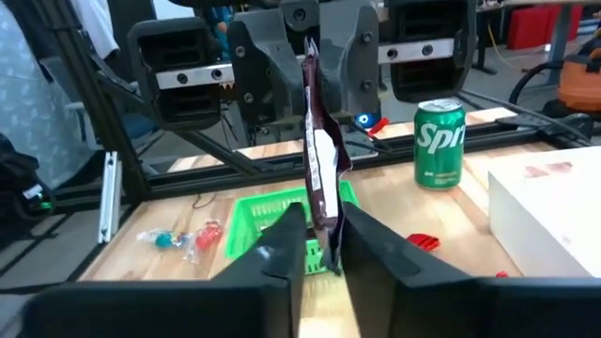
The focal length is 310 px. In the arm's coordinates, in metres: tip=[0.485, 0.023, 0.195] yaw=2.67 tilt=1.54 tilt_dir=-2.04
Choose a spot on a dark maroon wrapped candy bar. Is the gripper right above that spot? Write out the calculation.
Dark maroon wrapped candy bar: pixel (318, 160)
Going straight down, the gripper lands at: (327, 217)
Offset right in the picture ≈ 0.000 m
Offset up in the picture ≈ 0.003 m
Picture right, in the arm's axes = (cos(yaw), sin(yaw)) = (cos(2.67), sin(2.67)) = (-0.891, 0.454)
Picture up, in the arm's axes = (-sin(yaw), cos(yaw)) = (-0.454, -0.891)
Move = offset right × picture right + offset up × picture up = 0.000 × (-0.891, 0.454) + 0.003 × (-0.454, -0.891) = (-0.001, -0.003) m
Goal = tip + move = (0.485, 0.023) + (-0.001, -0.003) = (0.484, 0.020) m
Distance to move = √((-0.001)² + (-0.003)²) = 0.003 m
Lined up (within 0.02 m)? 0.003 < 0.02, so yes
